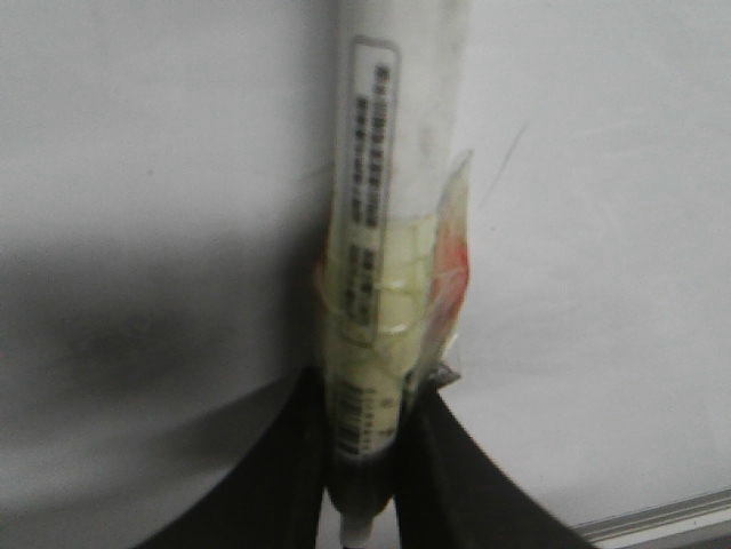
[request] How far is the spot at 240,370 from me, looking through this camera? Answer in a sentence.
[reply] I'd estimate 11.3 cm.
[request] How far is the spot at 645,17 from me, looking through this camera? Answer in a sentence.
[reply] I'd estimate 8.6 cm.
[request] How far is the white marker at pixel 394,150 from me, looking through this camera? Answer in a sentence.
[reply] I'd estimate 6.8 cm.
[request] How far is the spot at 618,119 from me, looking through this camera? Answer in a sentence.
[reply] I'd estimate 9.4 cm.
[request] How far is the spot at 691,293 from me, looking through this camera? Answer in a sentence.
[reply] I'd estimate 12.2 cm.
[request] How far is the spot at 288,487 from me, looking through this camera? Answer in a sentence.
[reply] I'd estimate 7.3 cm.
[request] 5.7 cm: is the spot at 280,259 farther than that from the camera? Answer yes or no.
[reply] Yes.
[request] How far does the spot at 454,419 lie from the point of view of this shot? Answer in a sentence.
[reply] The spot at 454,419 sits about 9.3 cm away.
